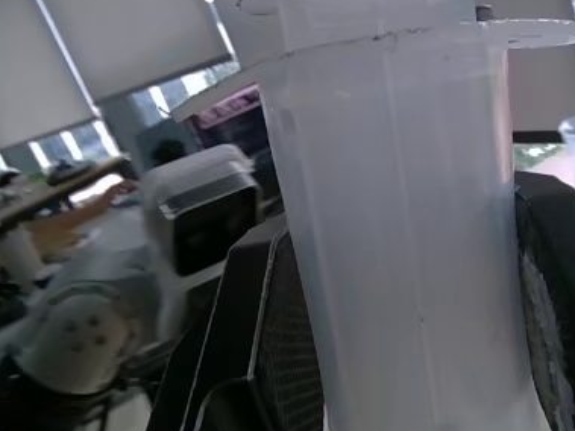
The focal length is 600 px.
Query: In this picture, how far from the camera is the point at 377,201? (in cm) A rough figure will do. Tell me briefly.
Result: 8 cm.
Query: How far away does the point at 401,352 sit from the point where this was shot? (in cm) A rough figure will do. Answer in a sentence.
Result: It's 8 cm away.
Query: Along the viewing direction, how far away is the point at 373,90? (in cm) A rough figure will do. Answer in a sentence.
Result: I'd say 7 cm.
Query: distance from camera to the point at 310,191? (in cm) A rough figure will do. Answer in a sentence.
Result: The depth is 8 cm.
Query: distance between the point at 524,235 and the point at 377,201? (in cm) A rough figure will do. Tell me briefly.
Result: About 2 cm.
Query: Find the depth of the point at 524,235. (in cm) A rough figure will do. Answer in a sentence.
Result: Its depth is about 8 cm.
Query: Can you tell how far the point at 378,231 is from the camera? (in cm) A rough figure will do. Answer in a sentence.
Result: Its depth is about 8 cm.
Query: How far into the scene is the point at 252,245, counting from the camera? (in cm) A rough figure will do. Tell me briefly.
Result: Around 9 cm.
